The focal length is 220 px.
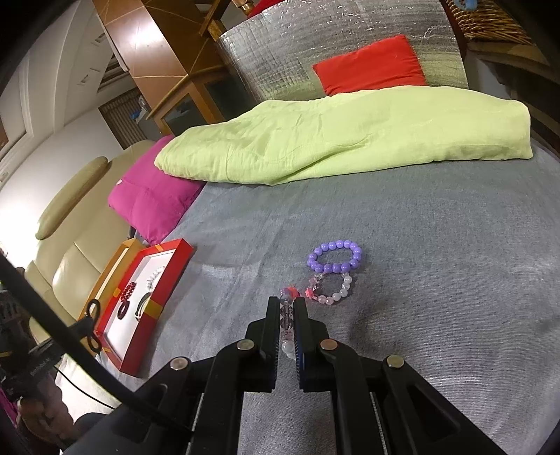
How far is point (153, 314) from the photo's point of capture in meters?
0.291

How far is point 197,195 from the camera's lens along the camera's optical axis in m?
0.590

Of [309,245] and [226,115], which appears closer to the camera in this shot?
[309,245]

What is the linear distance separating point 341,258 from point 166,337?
265 mm

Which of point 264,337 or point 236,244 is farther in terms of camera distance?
point 236,244

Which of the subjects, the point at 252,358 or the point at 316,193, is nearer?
the point at 252,358

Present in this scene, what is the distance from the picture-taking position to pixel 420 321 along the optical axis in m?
0.144

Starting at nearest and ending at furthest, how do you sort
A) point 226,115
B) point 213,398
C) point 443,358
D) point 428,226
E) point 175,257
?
1. point 213,398
2. point 443,358
3. point 428,226
4. point 175,257
5. point 226,115

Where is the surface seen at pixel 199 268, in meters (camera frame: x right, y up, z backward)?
(-0.143, -0.038, -0.345)

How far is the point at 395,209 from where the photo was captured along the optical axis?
0.240 m

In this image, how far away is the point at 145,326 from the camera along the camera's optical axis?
27.3 cm

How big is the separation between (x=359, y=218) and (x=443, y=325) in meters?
0.166

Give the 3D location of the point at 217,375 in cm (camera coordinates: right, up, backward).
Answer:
(-2.2, -4.3, -6.1)

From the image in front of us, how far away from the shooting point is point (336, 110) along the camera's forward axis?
1.186 feet

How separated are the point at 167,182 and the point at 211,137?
0.192m

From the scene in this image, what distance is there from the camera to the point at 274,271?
10.35 inches

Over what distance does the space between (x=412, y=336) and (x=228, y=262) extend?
0.871 feet

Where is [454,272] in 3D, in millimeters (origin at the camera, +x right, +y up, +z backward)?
(159, -24, -153)

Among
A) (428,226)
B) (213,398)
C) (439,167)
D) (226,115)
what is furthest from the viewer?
(226,115)

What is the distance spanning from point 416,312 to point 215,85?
1.108m

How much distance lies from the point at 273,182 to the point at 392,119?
267mm

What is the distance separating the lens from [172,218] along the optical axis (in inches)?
21.27

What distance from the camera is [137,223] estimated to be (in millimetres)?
533
